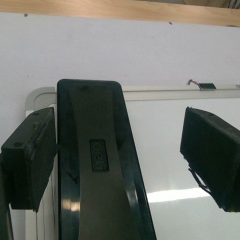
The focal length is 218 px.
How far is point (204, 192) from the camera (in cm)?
16.3
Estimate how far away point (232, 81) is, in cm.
25.6
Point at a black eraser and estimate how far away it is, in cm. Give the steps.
Position in the image: (100, 165)
Opposite edges: (58, 159), (138, 158)
Span in pixels = √((138 - 58)² + (159 - 158)²) = 80 px
True span ≈ 4.9 cm
Distance = focal length × true span / span in pixels = 218 × 4.9 / 80 = 13.4 cm
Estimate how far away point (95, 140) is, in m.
0.138
